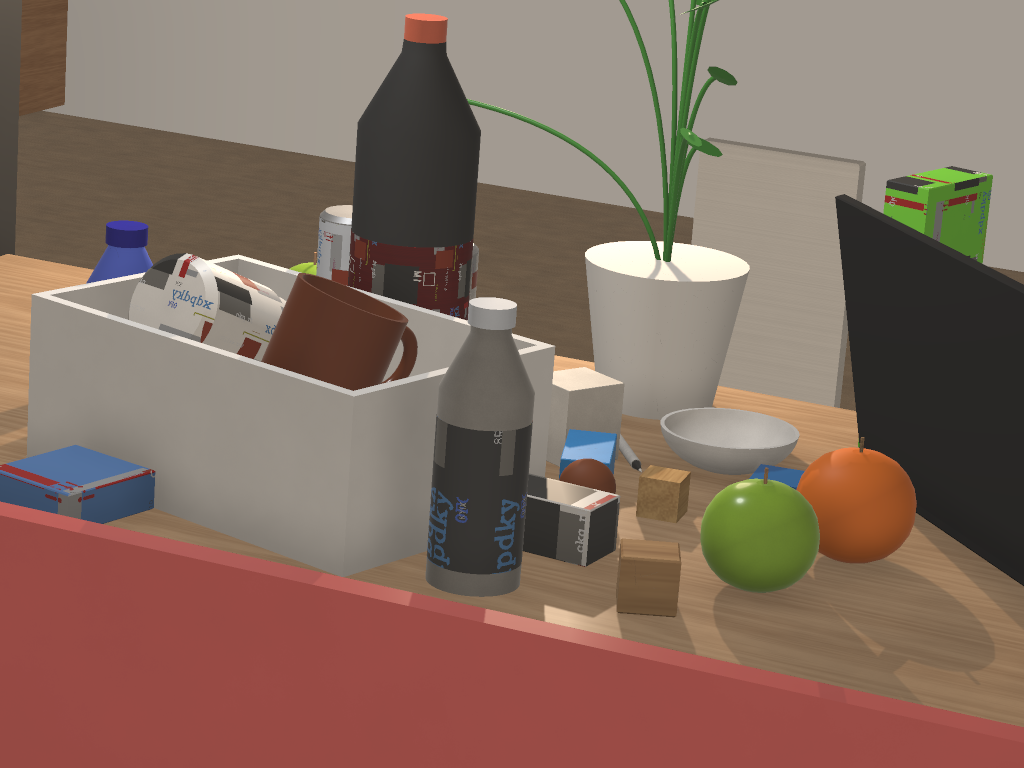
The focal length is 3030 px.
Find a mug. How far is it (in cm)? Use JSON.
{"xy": [339, 335], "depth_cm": 196.8}
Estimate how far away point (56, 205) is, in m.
6.608
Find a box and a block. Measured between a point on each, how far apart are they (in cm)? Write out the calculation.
Box: pixel (569, 521), depth ≈ 197.5 cm
Block: pixel (648, 577), depth ≈ 189.0 cm
Offset in the image plane ≈ 5.7 cm
Depth offset = 197.5 - 189.0 = 8.5 cm
Total distance = √(offset in the image plane² + depth offset²) = √(5.7² + 8.5²) = 10.2 cm
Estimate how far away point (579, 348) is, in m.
5.786
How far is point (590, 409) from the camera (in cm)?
217.9
